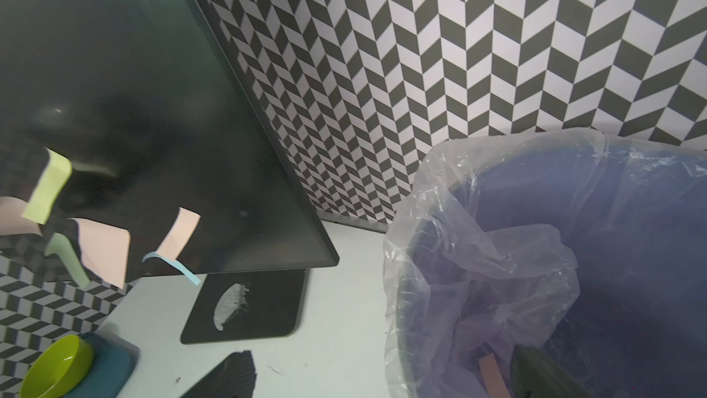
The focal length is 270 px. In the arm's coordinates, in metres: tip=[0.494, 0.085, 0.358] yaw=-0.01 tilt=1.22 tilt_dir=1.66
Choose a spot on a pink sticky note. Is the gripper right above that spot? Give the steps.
Pink sticky note: pixel (104, 240)
Going straight down, the gripper lands at: (395, 394)
Offset right in the image ≈ -0.351 m
Offset up in the image ≈ 0.165 m
Image right, in the arm's axes = (cos(yaw), sin(yaw)) = (cos(-0.01), sin(-0.01)) = (1.000, -0.010)
Image up, in the arm's axes = (-sin(yaw), cos(yaw)) = (0.010, 1.000)
Move = offset right * image right + offset up * image up = -0.351 * (1.000, -0.010) + 0.165 * (0.010, 1.000) = (-0.349, 0.169) m
Goal = tip + move = (0.494, 0.085) + (-0.349, 0.169) = (0.145, 0.254) m
Distance to move = sqrt((-0.349)^2 + 0.169^2) = 0.388 m
Lined up (within 0.02 m)? 0.388 >= 0.02, so no
